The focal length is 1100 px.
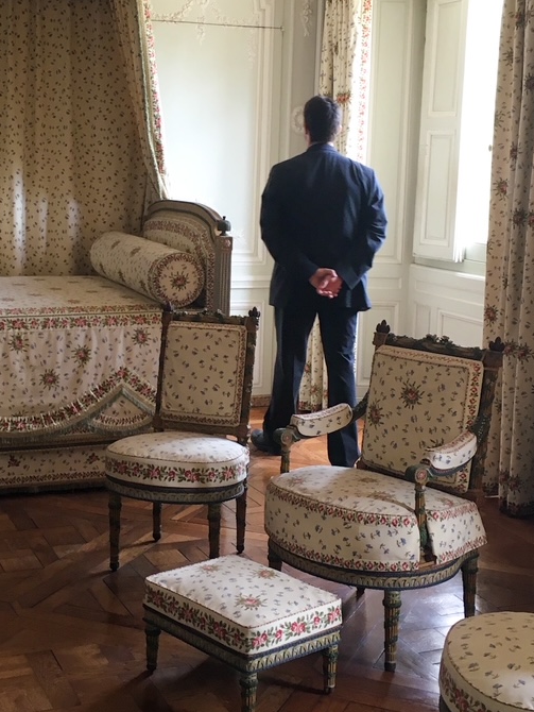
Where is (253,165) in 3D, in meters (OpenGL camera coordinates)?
(-0.08, 1.08, -6.19)

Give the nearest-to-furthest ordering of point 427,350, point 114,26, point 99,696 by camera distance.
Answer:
point 99,696
point 427,350
point 114,26

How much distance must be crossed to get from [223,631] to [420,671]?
72 centimetres

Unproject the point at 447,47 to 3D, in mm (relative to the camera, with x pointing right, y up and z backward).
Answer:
(984, 1686, -6011)

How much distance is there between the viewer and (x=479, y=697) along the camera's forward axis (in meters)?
2.25

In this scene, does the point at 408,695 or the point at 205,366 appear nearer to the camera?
the point at 408,695

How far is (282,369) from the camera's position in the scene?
200 inches

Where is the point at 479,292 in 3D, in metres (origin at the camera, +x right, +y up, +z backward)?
(1.09, 0.33, -5.75)

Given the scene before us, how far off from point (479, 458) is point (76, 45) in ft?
11.2

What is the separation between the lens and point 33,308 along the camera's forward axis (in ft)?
15.1

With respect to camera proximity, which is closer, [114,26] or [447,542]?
[447,542]

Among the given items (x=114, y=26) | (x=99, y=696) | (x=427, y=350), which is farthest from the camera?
(x=114, y=26)

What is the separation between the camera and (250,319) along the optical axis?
13.2ft

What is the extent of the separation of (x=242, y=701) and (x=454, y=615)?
3.26ft

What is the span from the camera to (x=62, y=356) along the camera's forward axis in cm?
460

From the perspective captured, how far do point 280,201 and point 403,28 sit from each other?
1891 mm

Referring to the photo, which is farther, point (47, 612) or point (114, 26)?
point (114, 26)

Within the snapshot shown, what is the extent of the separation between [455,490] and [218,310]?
1.69m

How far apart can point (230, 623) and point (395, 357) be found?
44.7 inches

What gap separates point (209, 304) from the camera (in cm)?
489

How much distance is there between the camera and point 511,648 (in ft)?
7.76

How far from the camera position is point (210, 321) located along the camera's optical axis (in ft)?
13.4

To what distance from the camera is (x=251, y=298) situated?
6.33 m
